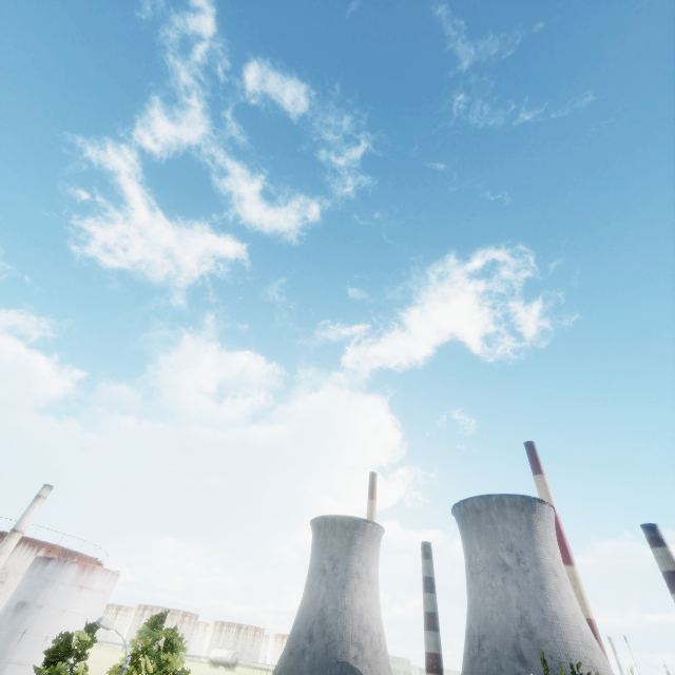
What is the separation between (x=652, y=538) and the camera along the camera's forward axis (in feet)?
227

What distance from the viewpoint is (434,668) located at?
78.2 m

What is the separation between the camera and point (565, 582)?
234 ft

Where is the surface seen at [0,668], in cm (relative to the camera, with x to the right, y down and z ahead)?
(-4340, 4259, 4347)

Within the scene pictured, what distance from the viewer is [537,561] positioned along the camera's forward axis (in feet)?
237

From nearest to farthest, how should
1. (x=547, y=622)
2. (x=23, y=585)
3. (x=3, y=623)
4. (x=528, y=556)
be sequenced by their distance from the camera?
(x=3, y=623)
(x=23, y=585)
(x=547, y=622)
(x=528, y=556)

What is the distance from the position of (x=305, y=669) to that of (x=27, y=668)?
5980 cm

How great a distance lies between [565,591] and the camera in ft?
228

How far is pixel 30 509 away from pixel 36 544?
37816 mm

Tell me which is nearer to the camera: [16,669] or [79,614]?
[16,669]

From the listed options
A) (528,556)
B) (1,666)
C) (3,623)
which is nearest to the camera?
(1,666)

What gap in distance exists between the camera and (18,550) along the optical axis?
7250cm

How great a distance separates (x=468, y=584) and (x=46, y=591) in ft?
264

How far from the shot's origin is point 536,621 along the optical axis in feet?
211

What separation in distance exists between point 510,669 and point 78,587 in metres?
74.0

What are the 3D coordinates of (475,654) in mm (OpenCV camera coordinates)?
(27221, 62682, 66750)

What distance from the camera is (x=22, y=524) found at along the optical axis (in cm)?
4916

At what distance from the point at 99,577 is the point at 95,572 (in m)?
1.18

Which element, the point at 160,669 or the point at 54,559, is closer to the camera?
the point at 160,669

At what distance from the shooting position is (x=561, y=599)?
67750 mm

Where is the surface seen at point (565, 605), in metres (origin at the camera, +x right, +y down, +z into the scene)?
(45.37, 53.34, 67.06)

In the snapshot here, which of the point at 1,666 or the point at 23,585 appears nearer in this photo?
the point at 1,666

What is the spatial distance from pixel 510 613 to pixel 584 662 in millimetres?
12168
